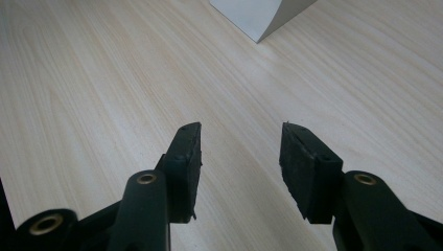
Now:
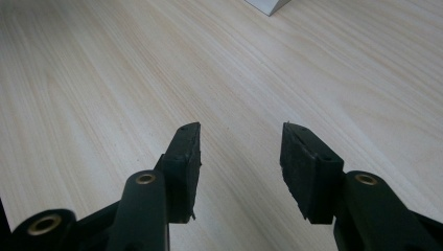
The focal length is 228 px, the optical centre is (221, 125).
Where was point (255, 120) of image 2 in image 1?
[235, 146]
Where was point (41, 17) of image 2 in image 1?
[46, 32]
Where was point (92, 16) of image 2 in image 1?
[93, 34]
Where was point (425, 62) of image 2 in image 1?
[396, 98]
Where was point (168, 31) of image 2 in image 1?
[162, 54]
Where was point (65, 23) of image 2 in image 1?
[68, 40]
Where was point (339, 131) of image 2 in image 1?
hidden
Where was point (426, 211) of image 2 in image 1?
hidden
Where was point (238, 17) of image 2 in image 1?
[228, 42]
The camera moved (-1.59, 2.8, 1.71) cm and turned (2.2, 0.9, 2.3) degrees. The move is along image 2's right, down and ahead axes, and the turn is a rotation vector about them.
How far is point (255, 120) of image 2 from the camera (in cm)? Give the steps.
Match in image 1: (235, 146)
Lens distortion: small
Without the rotation = (235, 146) rotated by (-2.2, -0.9, -2.3) degrees = (232, 154)
Disparity in y = 154 - 120 = 34 px
Pixels from centre = 154 - 125 = 29 px
Depth = (focal length * move down - pixels from centre * move ahead) / disparity = (228 * 2.8 - 29 * 1.71) / 34 = (638.4 - 49.59) / 34 = 588.81 / 34 = 17.3 cm
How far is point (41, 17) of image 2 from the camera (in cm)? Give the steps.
Match in image 1: (46, 32)
Lens distortion: small
Without the rotation = (46, 32) rotated by (-2.2, -0.9, -2.3) degrees = (39, 48)
Disparity in y = 48 - 17 = 31 px
Pixels from centre = 48 - 125 = -77 px
Depth = (focal length * move down - pixels from centre * move ahead) / disparity = (228 * 2.8 - (-77) * 1.71) / 31 = (638.4 - (-131.67)) / 31 = 770.07 / 31 = 24.8 cm
